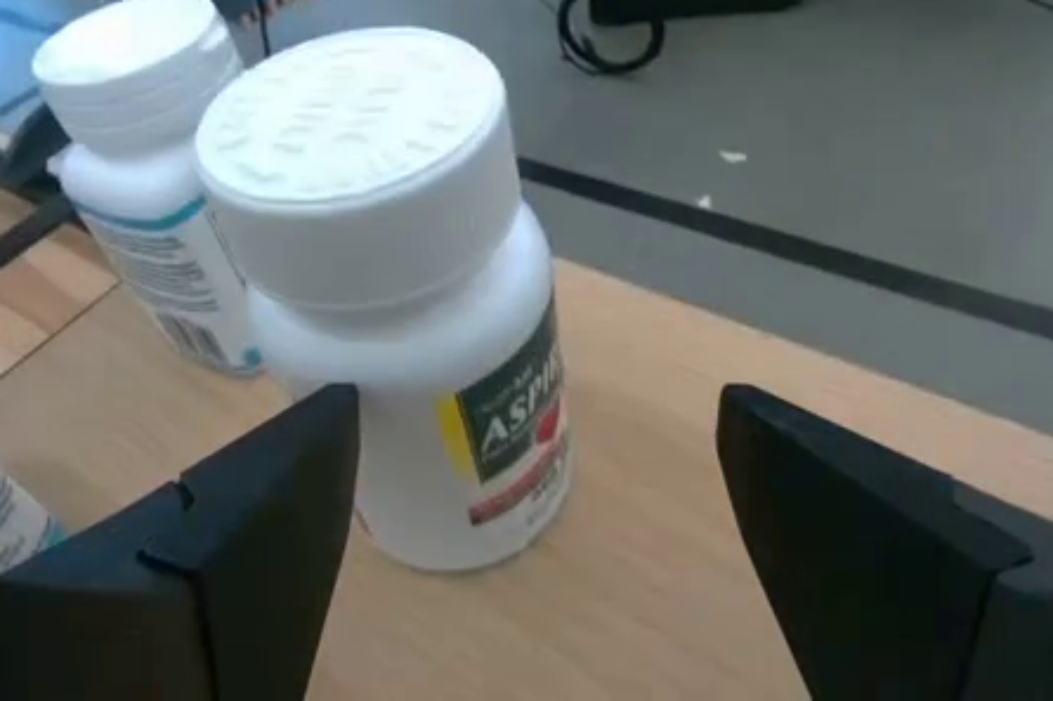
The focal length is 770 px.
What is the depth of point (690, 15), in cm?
221.5
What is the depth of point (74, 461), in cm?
18.8
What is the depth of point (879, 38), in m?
2.04
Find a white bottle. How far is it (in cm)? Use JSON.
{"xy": [414, 300], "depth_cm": 10.4}
